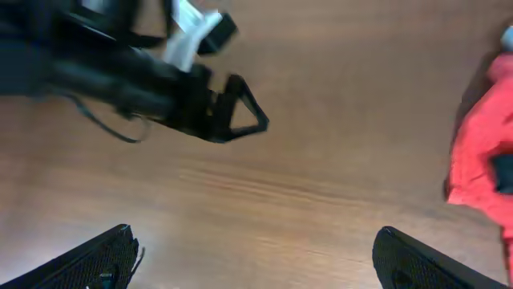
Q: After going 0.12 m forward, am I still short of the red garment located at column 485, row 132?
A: Yes
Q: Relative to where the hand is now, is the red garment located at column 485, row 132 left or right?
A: For the red garment located at column 485, row 132, it's right.
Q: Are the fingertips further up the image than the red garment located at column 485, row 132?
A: No.
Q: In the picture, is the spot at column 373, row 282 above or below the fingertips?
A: In the picture, the spot at column 373, row 282 is below the fingertips.
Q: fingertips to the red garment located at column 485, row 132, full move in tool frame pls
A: Go 0.295 m to the right, 0.054 m down and 0.237 m forward.
